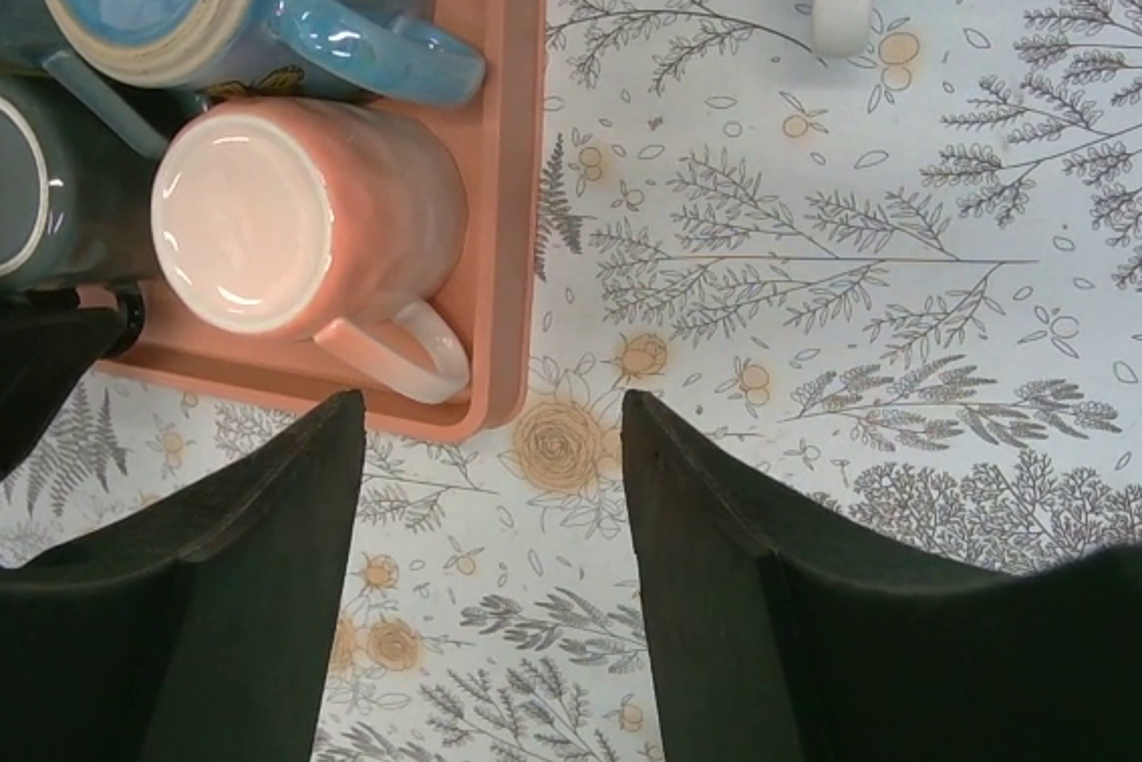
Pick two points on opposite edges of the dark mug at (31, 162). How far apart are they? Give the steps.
Actual size: about 7.7 cm
Edges: (28, 79), (36, 286)
Apparent size = sqrt((36 - 28)^2 + (286 - 79)^2) = 207 px
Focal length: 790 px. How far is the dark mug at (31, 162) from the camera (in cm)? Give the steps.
Depth = focal length * actual size / apparent size = 790 * 7.7 / 207 = 29.4 cm
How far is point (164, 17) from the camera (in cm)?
22.2
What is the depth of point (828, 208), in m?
0.293
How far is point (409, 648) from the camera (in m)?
0.390
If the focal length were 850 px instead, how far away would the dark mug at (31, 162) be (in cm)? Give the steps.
Depth = focal length * actual size / apparent size = 850 * 7.7 / 207 = 31.6 cm
